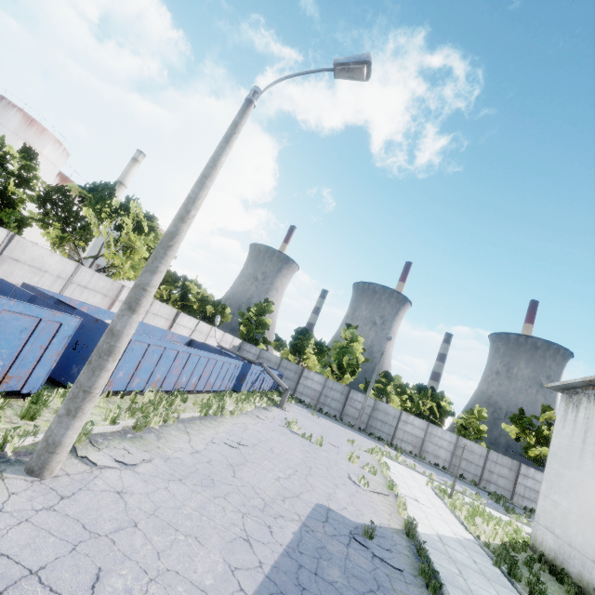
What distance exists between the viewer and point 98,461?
20.1 feet

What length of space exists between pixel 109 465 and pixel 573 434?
63.3ft

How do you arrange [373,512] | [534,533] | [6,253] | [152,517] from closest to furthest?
[152,517], [373,512], [6,253], [534,533]

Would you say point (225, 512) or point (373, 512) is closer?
point (225, 512)

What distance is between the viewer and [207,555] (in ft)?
16.4

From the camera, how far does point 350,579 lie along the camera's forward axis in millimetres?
6039

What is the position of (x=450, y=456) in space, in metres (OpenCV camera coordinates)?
(15.53, 16.20, 30.22)

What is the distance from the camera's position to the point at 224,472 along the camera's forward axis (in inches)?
327

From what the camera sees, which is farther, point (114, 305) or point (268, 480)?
point (114, 305)

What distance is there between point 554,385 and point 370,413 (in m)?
19.2

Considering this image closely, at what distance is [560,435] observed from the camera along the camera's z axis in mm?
15148

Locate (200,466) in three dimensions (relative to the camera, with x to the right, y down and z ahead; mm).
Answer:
(-2628, 4564, 8047)

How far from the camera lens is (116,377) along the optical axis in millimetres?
9984

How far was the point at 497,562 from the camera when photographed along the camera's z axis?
10250 millimetres

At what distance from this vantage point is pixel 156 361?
1163 cm

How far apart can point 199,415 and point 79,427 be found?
24.3 feet

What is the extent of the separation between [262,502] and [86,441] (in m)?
4.38

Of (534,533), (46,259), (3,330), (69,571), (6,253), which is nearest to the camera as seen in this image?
(69,571)

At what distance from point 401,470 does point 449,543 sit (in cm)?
1004

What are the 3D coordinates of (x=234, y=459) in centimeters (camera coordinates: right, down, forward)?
(-201, 518, 951)

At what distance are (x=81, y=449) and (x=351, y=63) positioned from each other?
10256 millimetres

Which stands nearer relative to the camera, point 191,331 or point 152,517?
point 152,517

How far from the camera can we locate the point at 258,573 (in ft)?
16.8
